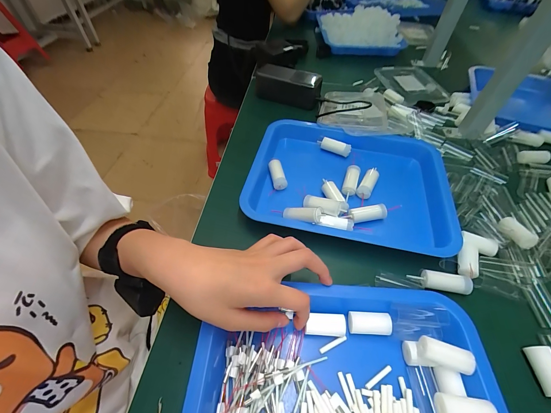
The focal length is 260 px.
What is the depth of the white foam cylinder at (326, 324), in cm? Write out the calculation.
Edges: (306, 324), (346, 326)
Actual size ≈ 4.1 cm
Size in the image = √((346 - 306)² + (326 - 324)²) = 40 px
Depth = focal length · actual size / size in the image = 260 · 4.1 / 40 = 26.6 cm
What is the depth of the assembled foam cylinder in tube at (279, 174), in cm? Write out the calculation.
Edges: (274, 158), (281, 190)
Actual size ≈ 4.9 cm
Size in the image = √((281 - 274)² + (190 - 158)²) = 33 px
Depth = focal length · actual size / size in the image = 260 · 4.9 / 33 = 38.6 cm
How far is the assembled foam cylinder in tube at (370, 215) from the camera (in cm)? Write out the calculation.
Edges: (348, 217), (387, 210)
Actual size ≈ 5.4 cm
Size in the image = √((387 - 348)² + (217 - 210)²) = 40 px
Depth = focal length · actual size / size in the image = 260 · 5.4 / 40 = 35.1 cm
